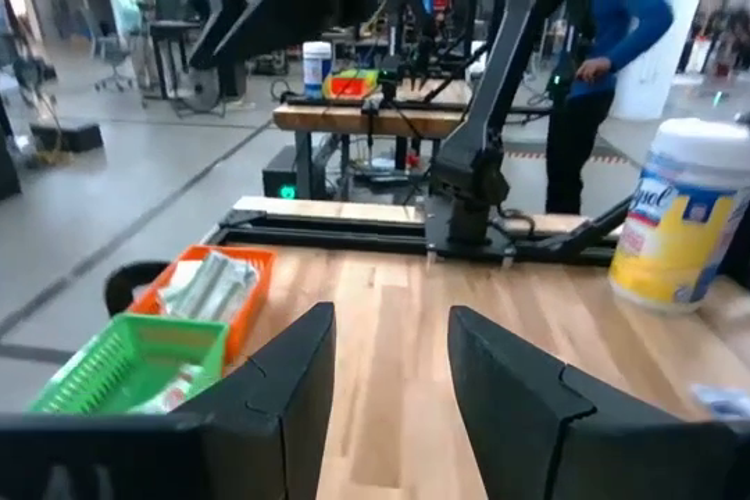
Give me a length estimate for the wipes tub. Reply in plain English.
The longest measurement of the wipes tub is around 214 mm.
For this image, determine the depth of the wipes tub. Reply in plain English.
From where the picture was taken, the wipes tub is about 481 mm away.
